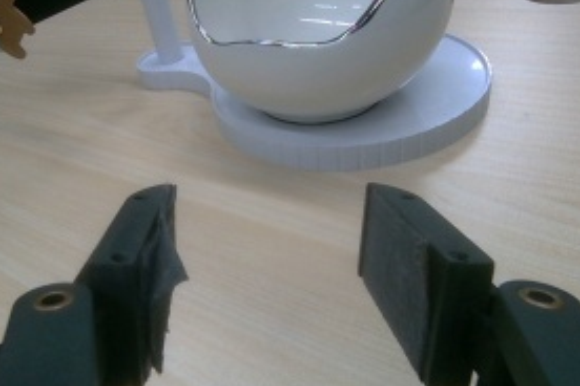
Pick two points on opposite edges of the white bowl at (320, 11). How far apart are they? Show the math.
Actual span: about 11.8 cm
Edge pixels: (192, 29), (444, 29)
Apparent span = 444 - 192 = 252 px
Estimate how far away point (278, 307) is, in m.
0.176
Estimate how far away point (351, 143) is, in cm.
22.7
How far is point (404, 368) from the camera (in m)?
0.148
